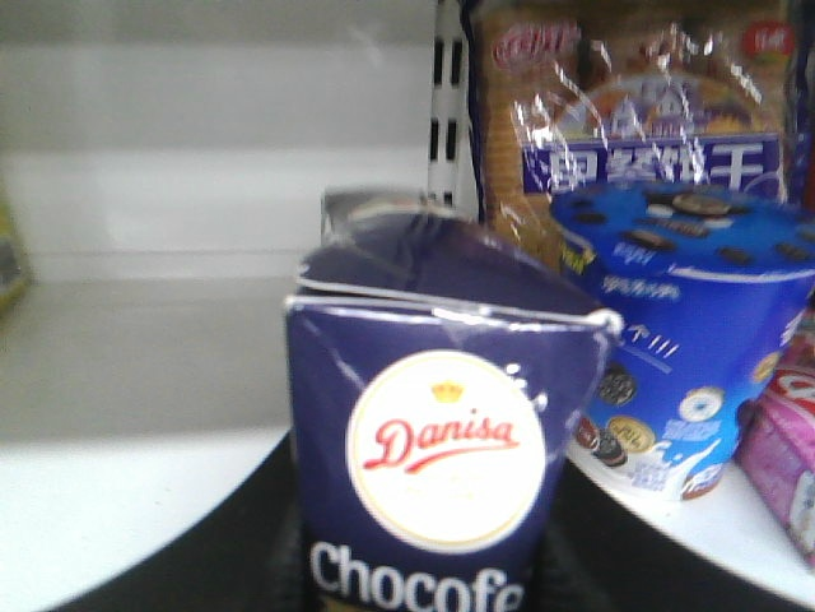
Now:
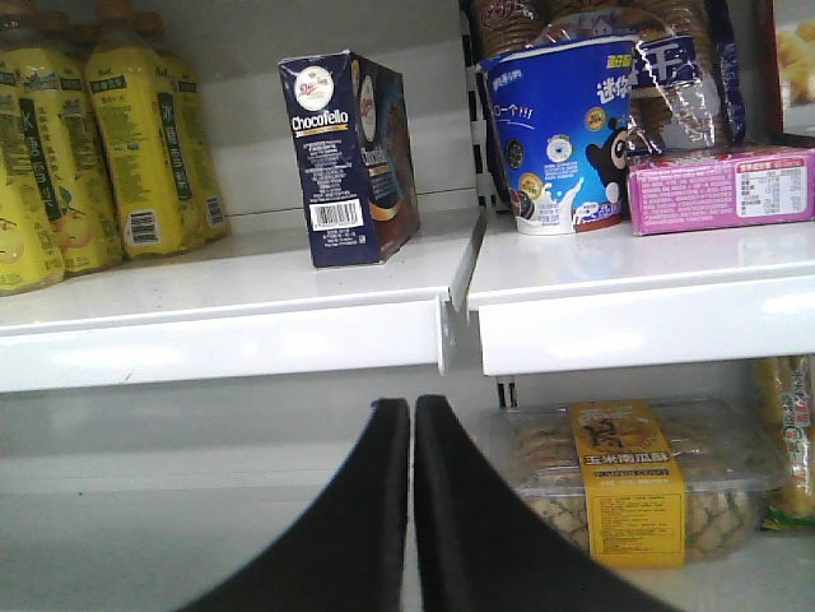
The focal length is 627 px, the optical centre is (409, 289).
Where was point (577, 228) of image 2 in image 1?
[685, 496]
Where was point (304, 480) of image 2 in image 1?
hidden
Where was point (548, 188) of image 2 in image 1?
[662, 447]
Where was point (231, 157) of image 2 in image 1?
[33, 168]
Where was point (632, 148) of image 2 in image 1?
hidden
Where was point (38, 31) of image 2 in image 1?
out of view
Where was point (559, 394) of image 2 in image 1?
hidden
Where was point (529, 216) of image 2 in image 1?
[613, 464]
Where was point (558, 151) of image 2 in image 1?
[699, 407]
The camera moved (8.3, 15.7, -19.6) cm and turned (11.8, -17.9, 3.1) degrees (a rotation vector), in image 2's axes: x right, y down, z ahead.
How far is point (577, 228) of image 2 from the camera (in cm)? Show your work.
In image 1: (685, 496)
Lens distortion: small
With the camera's turn undone = (685, 496) rotated by (-11.8, 17.9, -3.1) degrees = (1041, 700)
Shift in y = 700 − 228 = 472 px
Pixels from centre = 700 − 289 = 411 px
Depth = (focal length × move down − pixels from centre × move ahead) / shift = (627 × 15.7 − 411 × (-19.6)) / 472 = (9843.9 − (-8055.6)) / 472 = 17899.5 / 472 = 37.9 cm
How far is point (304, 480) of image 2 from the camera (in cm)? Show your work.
In image 1: hidden, so can't triangulate
Estimated depth ≈ 72.7 cm
